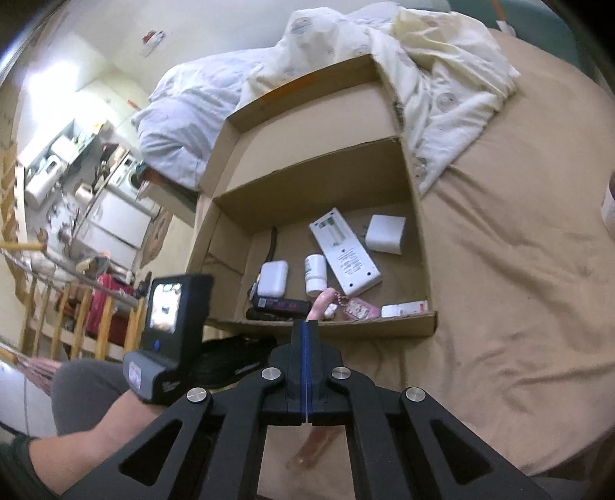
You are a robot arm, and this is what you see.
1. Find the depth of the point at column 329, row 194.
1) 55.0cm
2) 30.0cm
2) 30.0cm
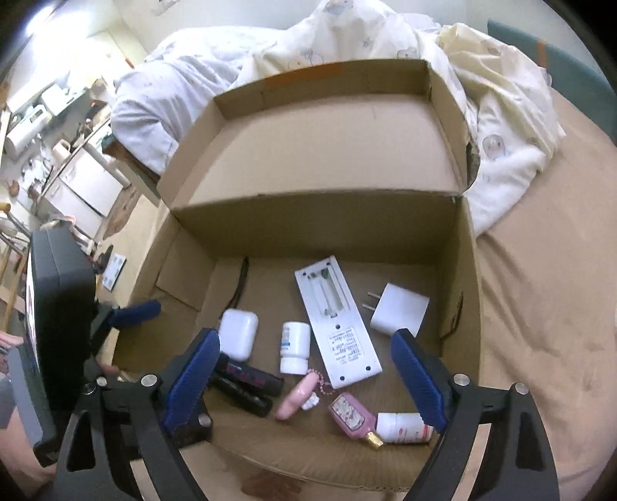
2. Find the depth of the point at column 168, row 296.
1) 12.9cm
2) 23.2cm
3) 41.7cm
2) 23.2cm
